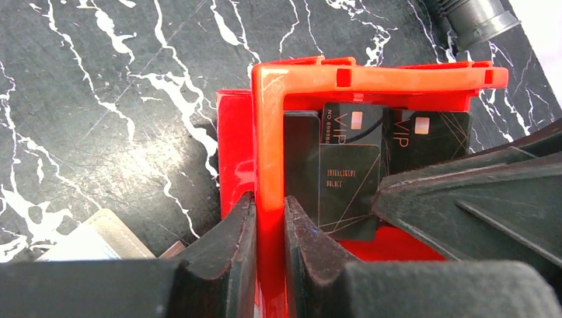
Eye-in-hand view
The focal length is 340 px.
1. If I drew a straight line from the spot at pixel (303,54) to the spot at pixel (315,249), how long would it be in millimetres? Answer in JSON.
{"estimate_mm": 198}
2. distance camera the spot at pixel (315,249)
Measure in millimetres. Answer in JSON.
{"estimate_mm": 86}
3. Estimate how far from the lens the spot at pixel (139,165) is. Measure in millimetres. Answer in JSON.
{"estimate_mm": 193}
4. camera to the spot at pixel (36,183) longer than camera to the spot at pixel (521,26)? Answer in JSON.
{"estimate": false}
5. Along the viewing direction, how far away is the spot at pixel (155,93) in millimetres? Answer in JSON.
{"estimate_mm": 204}
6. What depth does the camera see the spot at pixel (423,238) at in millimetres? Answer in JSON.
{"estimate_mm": 148}
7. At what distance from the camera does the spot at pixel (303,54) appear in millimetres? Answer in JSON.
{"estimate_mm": 255}
